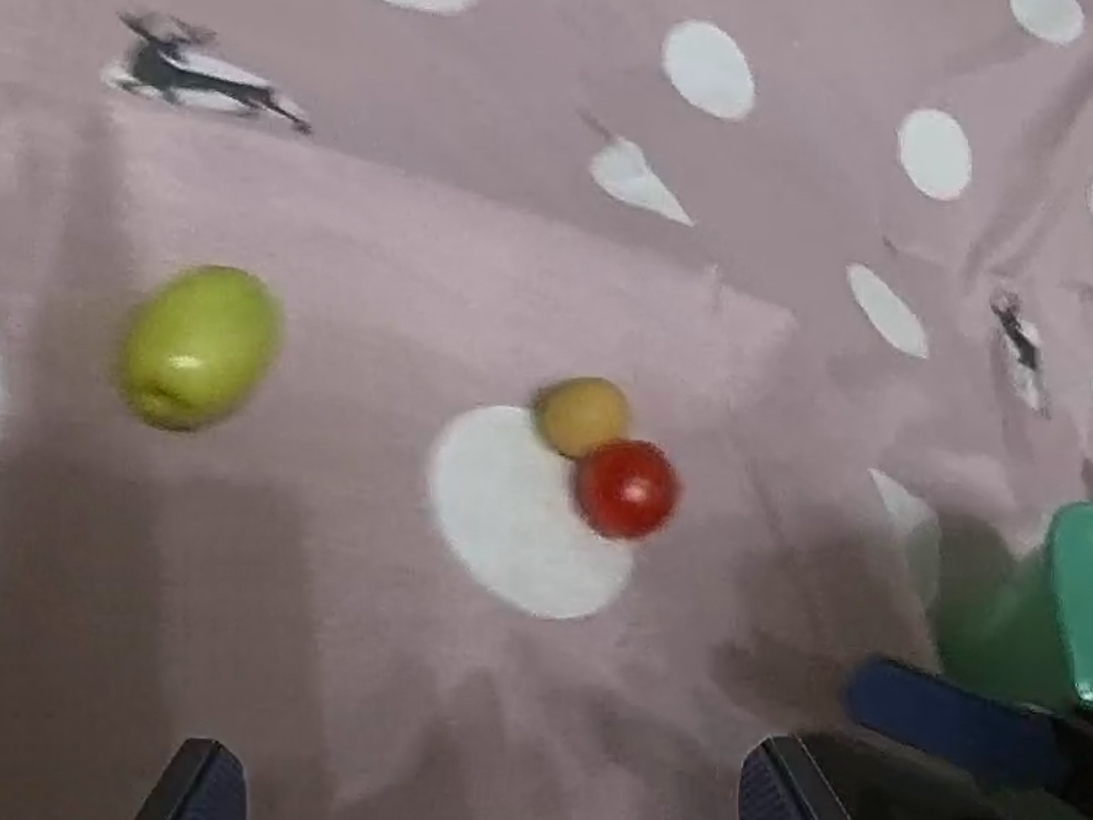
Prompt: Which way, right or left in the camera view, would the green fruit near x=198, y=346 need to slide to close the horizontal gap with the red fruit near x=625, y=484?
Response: Right.

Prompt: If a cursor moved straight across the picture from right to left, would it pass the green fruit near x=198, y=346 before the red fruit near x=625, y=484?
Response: No.

